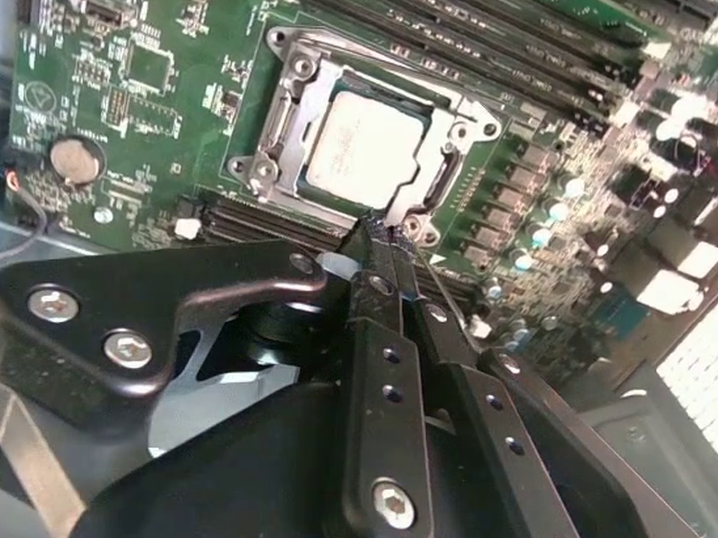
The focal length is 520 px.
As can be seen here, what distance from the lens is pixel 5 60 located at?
21.5 cm

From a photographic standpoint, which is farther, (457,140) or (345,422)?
(457,140)

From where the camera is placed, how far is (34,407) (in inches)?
2.54

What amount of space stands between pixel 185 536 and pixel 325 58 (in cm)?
18.4

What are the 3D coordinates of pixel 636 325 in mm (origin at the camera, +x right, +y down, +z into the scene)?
(138, 28, 263)

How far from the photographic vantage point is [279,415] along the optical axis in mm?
75

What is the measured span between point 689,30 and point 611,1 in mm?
45

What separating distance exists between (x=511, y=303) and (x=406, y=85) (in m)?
0.12

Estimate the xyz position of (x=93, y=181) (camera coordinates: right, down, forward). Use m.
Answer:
(-0.118, -0.039, 0.227)

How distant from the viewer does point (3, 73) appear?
0.22 meters

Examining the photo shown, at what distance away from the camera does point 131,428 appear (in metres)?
0.07

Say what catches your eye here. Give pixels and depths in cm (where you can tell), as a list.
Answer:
- thin metal lever (446, 292)
- cpu cover (463, 135): 21.8 cm
- coin battery (75, 161): 21.8 cm
- pale silver cpu (368, 149): 21.8 cm

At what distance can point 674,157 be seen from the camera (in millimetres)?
230

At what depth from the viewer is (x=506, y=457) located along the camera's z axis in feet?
0.26

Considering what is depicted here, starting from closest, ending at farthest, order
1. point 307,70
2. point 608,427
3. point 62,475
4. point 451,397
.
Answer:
point 62,475
point 451,397
point 307,70
point 608,427

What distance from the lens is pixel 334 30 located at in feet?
0.66

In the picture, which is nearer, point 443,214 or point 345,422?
point 345,422

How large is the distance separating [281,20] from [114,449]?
178 mm
